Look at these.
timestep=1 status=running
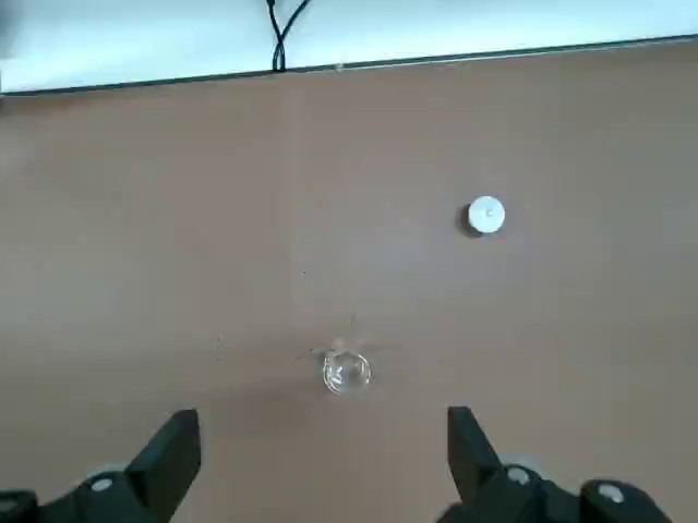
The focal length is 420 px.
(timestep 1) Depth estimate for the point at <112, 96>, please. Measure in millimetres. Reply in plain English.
Seen from the camera, the point at <112, 96> lies at a depth of 629mm.

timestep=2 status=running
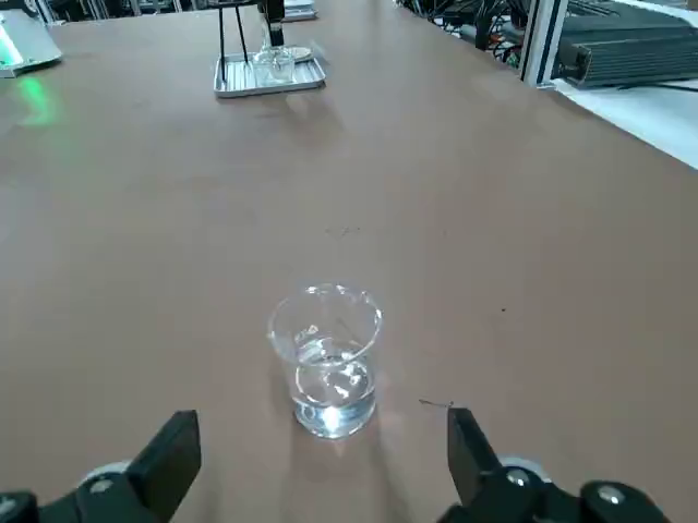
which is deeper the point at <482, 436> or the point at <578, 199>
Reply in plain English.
Comparing how far the point at <482, 436> and the point at <578, 199> are from the camera, the farther is the point at <578, 199>.

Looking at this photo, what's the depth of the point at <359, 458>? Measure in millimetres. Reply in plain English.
The camera sees the point at <359, 458> at a depth of 234mm.

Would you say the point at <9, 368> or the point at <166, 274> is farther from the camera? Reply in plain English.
Between the point at <9, 368> and the point at <166, 274>, the greater distance from the camera belongs to the point at <166, 274>.

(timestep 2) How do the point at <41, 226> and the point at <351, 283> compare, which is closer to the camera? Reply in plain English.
Between the point at <351, 283> and the point at <41, 226>, the nearer to the camera turns out to be the point at <351, 283>.

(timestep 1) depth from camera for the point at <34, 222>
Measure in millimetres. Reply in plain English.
The point at <34, 222> is at a depth of 614mm.

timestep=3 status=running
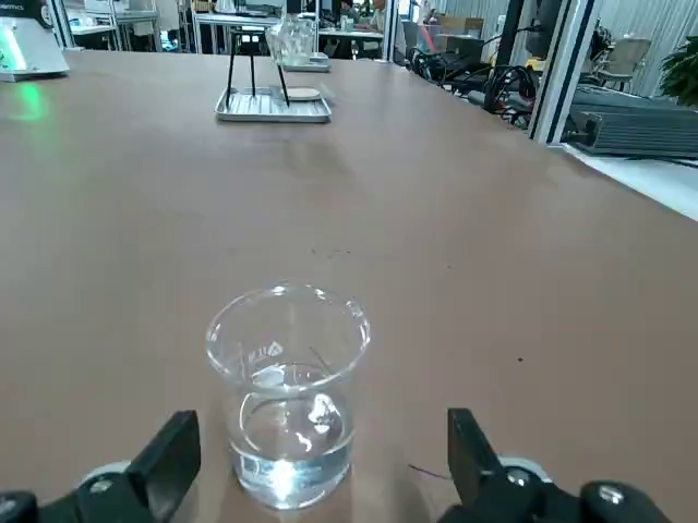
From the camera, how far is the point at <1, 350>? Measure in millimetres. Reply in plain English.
The point at <1, 350> appears at a camera distance of 231mm.

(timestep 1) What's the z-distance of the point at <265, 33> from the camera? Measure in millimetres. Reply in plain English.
In camera coordinates, the point at <265, 33> has a depth of 639mm.

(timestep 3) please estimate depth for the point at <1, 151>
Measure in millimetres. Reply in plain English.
The depth of the point at <1, 151> is 509mm.

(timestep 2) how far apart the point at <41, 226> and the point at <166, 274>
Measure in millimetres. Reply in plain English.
From the point at <41, 226> to the point at <166, 274> it is 184mm.

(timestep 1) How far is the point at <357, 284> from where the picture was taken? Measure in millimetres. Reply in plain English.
The range from the camera to the point at <357, 284> is 616mm.

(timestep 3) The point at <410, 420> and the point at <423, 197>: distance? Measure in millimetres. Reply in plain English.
Between the point at <410, 420> and the point at <423, 197>, the distance is 300mm.

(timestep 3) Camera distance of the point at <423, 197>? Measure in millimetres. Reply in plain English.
The image puts the point at <423, 197> at a depth of 463mm.

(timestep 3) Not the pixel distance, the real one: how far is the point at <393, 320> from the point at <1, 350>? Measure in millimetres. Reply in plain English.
The direct distance between the point at <393, 320> and the point at <1, 350> works out to 224mm.

